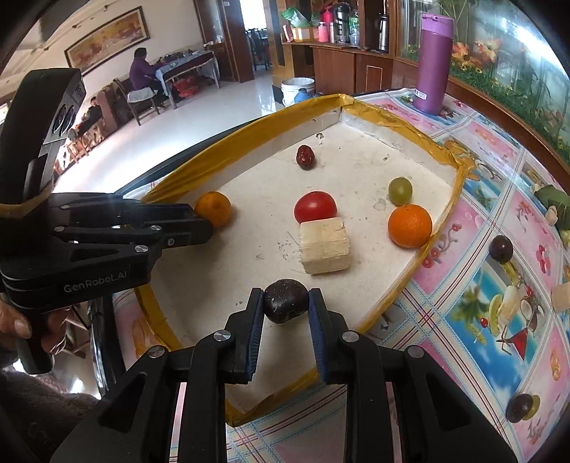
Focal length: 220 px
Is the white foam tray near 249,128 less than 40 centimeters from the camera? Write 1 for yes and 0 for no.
1
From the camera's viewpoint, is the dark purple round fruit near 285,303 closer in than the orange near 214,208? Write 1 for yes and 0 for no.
1
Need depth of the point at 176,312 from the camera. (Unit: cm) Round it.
approx. 15 centimeters
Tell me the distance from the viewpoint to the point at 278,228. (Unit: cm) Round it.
approx. 18 centimeters
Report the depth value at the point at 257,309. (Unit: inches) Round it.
approx. 4 inches
